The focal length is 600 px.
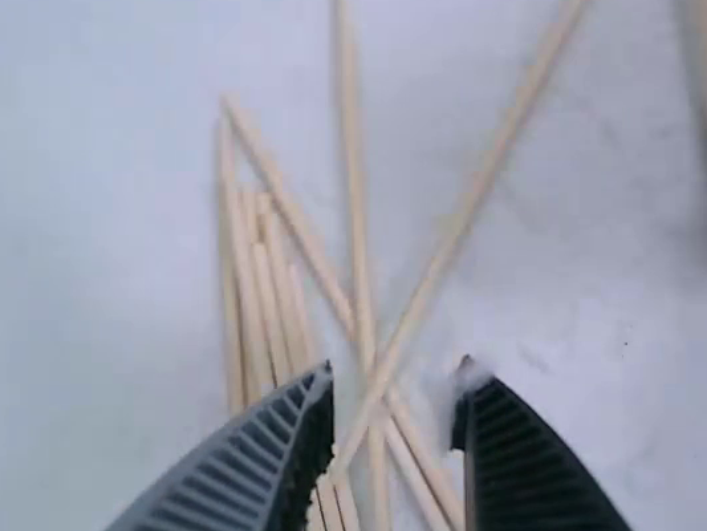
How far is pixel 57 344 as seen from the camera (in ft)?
0.726

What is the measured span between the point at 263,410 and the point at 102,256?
130 mm

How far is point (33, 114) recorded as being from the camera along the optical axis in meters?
0.220

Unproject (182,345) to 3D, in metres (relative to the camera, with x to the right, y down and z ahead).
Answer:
(-0.060, 0.028, 0.212)

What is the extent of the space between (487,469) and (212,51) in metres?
0.167

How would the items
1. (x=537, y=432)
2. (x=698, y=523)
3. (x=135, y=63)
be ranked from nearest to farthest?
(x=537, y=432) < (x=698, y=523) < (x=135, y=63)

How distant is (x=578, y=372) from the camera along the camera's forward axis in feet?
0.611

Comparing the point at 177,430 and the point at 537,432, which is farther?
the point at 177,430

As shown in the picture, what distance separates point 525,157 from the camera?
0.187 m

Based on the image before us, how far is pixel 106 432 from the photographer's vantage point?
0.718 ft

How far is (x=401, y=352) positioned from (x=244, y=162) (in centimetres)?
8.3

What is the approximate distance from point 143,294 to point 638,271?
165 mm

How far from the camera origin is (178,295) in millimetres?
211

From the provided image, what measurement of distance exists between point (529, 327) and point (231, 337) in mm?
100

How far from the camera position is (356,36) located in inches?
7.74

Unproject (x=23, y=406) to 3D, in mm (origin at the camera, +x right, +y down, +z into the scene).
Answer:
(-123, 53, 225)

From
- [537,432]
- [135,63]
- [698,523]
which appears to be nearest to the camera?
[537,432]

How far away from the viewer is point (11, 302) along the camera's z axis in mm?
224

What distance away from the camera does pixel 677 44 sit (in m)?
0.178

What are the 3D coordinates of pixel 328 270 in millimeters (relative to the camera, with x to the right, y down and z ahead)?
(-8, 2, 201)

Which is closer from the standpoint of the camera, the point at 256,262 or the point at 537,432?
the point at 537,432

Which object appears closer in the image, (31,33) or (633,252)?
(633,252)
